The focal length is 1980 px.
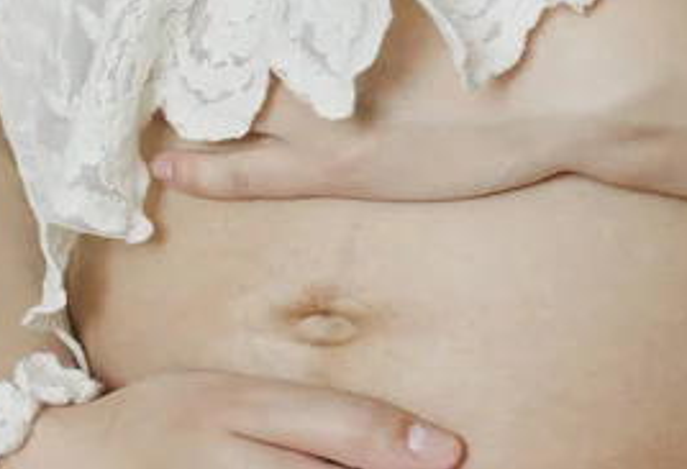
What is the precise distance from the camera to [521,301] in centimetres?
83

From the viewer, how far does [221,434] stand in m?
0.84

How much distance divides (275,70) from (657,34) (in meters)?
0.17

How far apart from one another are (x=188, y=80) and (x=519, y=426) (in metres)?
0.21

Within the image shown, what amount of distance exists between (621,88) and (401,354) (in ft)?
0.49

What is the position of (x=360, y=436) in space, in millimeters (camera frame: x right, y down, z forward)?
(7, 84, 821)

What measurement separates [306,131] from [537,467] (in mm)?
173

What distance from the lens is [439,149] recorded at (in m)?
0.83

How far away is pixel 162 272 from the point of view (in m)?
0.91

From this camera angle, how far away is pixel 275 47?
83 centimetres

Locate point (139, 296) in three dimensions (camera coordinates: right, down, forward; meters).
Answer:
(-0.09, 0.03, 0.92)

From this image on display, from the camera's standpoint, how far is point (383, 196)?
851mm

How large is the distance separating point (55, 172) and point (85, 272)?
6 centimetres

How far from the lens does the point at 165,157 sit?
88 centimetres

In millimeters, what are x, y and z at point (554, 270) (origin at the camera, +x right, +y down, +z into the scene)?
(88, 15, 827)

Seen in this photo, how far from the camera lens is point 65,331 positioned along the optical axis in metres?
0.96

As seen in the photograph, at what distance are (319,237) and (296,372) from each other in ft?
0.20

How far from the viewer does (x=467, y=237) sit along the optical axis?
84cm
